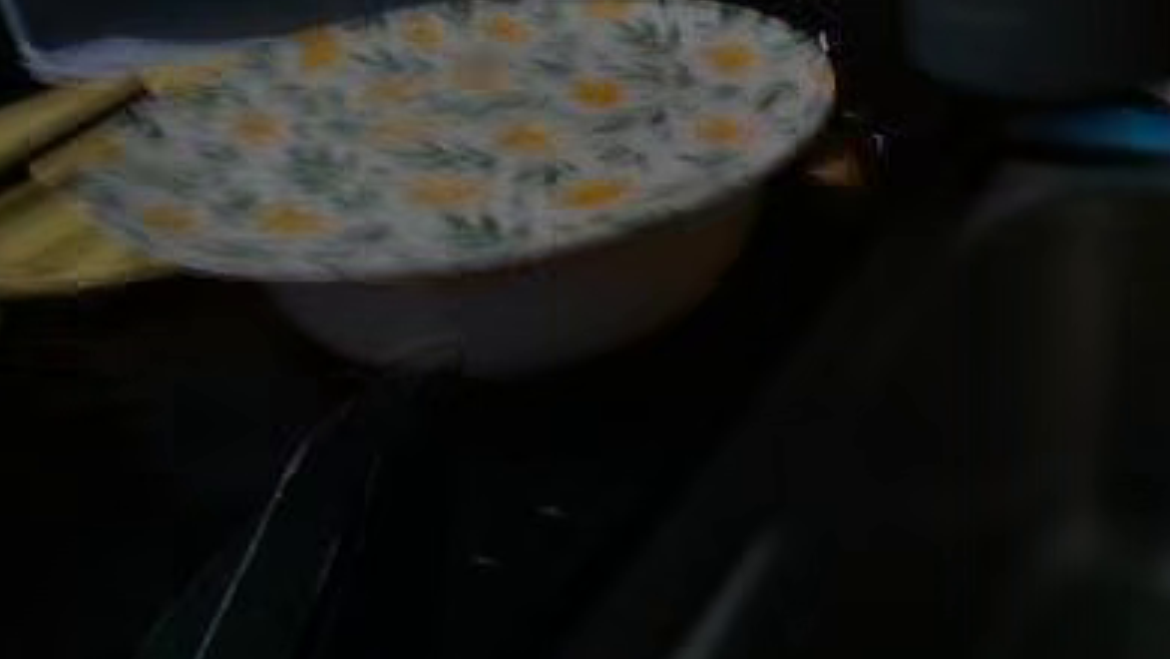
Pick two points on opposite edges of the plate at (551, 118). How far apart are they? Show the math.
Actual size ≈ 19.9 cm
Opposite edges: (93, 210), (827, 64)
Apparent size = √((827 - 93)² + (210 - 64)²) = 748 px
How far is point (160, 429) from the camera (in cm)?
27.3
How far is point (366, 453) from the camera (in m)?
0.086
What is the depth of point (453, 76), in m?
0.383
